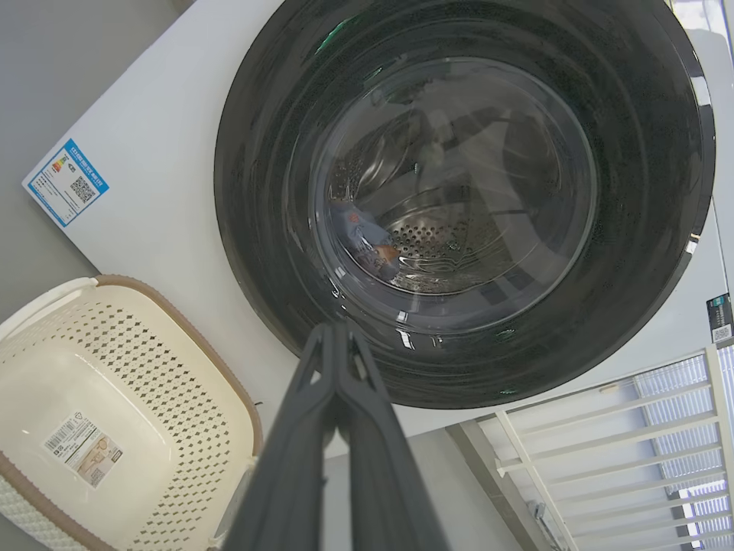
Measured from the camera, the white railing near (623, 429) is 136 cm away.
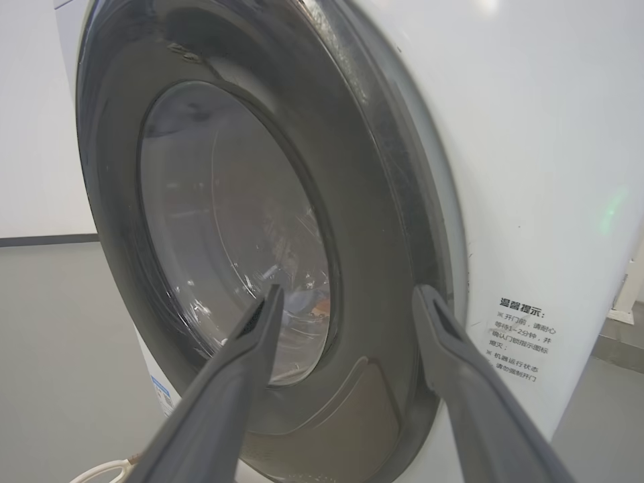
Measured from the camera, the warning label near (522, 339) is 16 cm away.
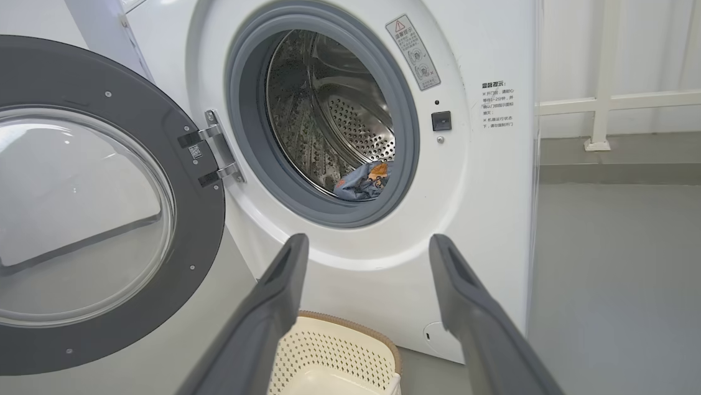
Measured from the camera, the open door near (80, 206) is 40 cm away.
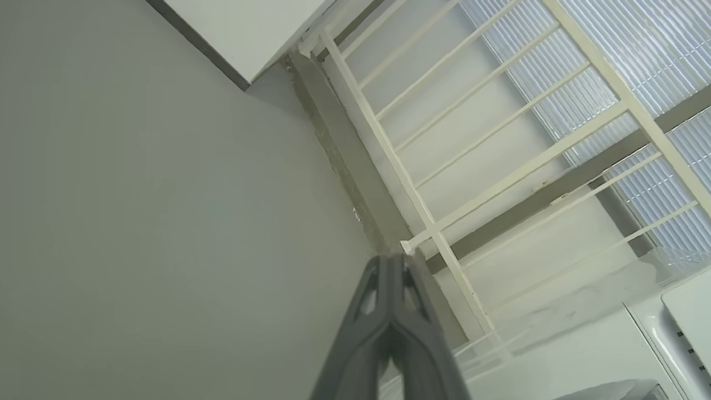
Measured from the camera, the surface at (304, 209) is 122 cm away.
